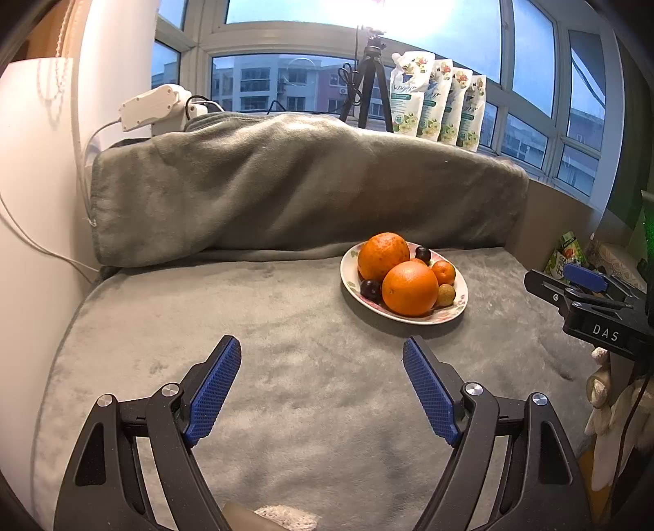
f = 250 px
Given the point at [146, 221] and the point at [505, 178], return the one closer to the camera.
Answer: the point at [146, 221]
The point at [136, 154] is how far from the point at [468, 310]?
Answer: 20.7 inches
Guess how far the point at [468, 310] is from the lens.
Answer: 12.3 inches
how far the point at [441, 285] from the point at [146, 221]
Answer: 16.5 inches
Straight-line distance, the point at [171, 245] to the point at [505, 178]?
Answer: 24.2 inches
